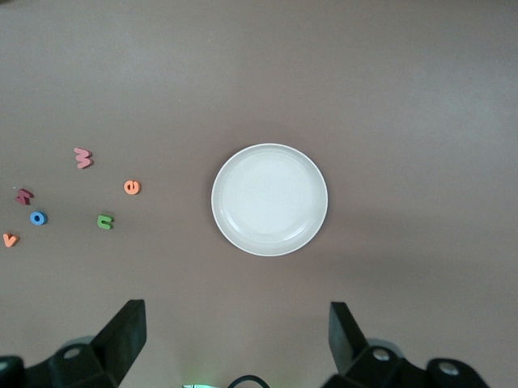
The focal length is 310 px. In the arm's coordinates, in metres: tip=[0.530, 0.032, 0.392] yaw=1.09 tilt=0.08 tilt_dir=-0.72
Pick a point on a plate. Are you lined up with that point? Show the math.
Plate: pixel (269, 189)
Where the gripper would land: (256, 185)
Offset right in the image ~ 0.021 m
Offset up in the image ~ -0.007 m
Image right, in the arm's axes = (cos(yaw), sin(yaw)) = (cos(1.09), sin(1.09)) = (0.462, 0.887)
Image up, in the arm's axes = (-sin(yaw), cos(yaw)) = (-0.887, 0.462)
Move = offset right * image right + offset up * image up = 0.021 * (0.462, 0.887) + (-0.007) * (-0.887, 0.462) = (0.016, 0.015) m
Goal = tip + move = (0.530, 0.032) + (0.016, 0.015) = (0.546, 0.047) m
Length of the move = sqrt(0.016**2 + 0.015**2) = 0.022 m
Lined up (within 0.02 m)? 0.022 >= 0.02, so no
